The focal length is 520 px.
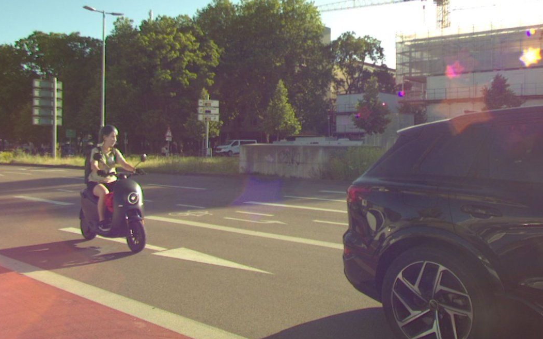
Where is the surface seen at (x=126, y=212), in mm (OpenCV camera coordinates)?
(-1994, 571, 7343)

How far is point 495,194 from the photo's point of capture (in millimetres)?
3066

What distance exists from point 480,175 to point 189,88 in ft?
207

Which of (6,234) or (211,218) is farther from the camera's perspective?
(211,218)

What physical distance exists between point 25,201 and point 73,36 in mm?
71334

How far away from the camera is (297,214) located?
10.1 meters

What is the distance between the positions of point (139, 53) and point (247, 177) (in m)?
48.7

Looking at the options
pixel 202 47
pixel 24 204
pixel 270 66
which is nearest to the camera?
pixel 24 204

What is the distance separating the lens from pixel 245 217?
9.86m

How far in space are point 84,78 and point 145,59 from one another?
16341 millimetres

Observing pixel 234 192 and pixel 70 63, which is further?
pixel 70 63

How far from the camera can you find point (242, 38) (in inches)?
3106

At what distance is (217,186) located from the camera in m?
16.5

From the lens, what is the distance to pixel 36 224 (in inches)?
387

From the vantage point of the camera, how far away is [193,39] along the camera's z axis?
67390 millimetres

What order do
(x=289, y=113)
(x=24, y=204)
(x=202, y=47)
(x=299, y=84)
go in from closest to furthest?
(x=24, y=204) → (x=289, y=113) → (x=202, y=47) → (x=299, y=84)

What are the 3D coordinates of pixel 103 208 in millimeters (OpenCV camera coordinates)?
(-2289, 514, 7278)

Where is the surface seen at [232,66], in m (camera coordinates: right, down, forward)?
(-5.26, -13.74, 70.10)

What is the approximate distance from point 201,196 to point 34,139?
219ft

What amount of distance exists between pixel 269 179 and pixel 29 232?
9.63 m

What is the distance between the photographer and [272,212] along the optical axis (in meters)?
10.5

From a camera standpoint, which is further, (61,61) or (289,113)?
(61,61)

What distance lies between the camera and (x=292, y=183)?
16.6 meters
